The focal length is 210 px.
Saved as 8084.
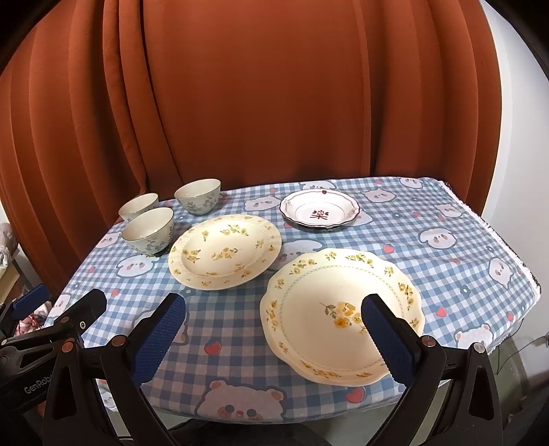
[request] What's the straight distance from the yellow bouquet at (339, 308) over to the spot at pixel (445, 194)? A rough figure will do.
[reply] ~62 cm
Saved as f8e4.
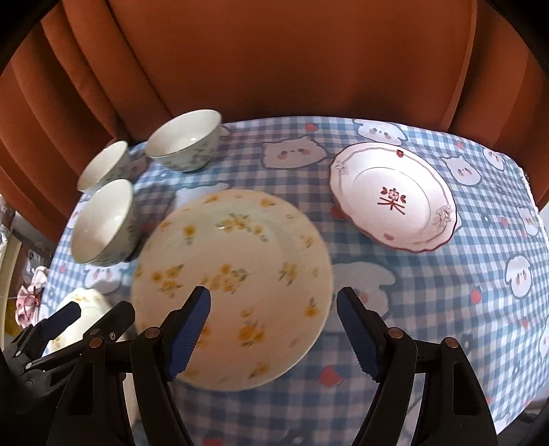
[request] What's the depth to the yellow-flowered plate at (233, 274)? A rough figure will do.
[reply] ~22 cm
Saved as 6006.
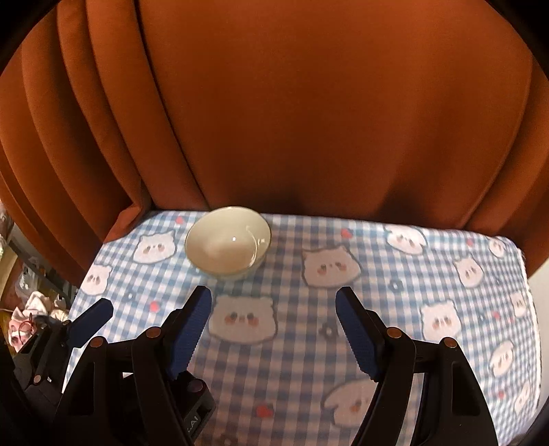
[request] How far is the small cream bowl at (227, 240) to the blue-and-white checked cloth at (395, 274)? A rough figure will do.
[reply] ~30 cm
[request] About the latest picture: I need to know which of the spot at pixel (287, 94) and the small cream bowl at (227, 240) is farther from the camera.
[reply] the small cream bowl at (227, 240)
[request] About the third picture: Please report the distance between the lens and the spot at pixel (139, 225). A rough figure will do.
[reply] ~42 cm
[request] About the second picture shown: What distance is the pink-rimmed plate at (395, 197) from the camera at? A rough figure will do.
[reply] ~25 cm
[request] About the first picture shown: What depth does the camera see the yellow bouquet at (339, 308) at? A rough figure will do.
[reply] ~27 cm
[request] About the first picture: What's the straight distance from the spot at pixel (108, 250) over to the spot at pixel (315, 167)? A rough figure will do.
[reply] ~66 cm
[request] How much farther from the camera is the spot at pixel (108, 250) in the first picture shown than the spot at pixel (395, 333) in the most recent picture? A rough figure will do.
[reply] 37 cm
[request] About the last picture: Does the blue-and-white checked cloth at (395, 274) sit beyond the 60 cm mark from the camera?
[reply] no
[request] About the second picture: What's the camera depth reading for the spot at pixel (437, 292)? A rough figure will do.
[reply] ~18 cm
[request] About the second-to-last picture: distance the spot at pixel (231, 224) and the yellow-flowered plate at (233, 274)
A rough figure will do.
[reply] ~6 cm
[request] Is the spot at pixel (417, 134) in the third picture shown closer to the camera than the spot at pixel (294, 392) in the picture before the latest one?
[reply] no
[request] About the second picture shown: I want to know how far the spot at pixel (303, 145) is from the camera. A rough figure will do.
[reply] ~32 cm
